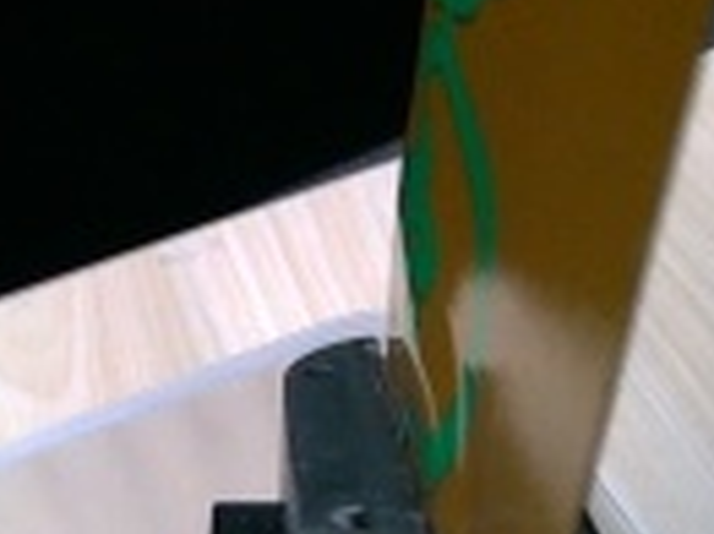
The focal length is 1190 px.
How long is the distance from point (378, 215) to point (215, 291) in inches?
2.25

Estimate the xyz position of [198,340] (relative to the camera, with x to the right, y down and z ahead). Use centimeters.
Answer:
(-4.7, 2.2, 34.7)

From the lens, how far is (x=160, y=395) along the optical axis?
0.21 m

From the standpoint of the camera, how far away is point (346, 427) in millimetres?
95

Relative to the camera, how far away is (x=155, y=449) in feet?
0.71

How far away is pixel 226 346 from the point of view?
34.4 cm

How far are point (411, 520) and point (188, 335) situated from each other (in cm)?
27.4

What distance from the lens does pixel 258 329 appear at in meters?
0.35

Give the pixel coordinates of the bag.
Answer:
(558, 187)

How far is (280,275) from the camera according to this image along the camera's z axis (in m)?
0.36

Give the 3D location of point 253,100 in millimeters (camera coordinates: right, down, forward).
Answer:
(-81, -126, 915)

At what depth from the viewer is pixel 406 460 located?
0.296 feet

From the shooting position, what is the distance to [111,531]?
225 mm
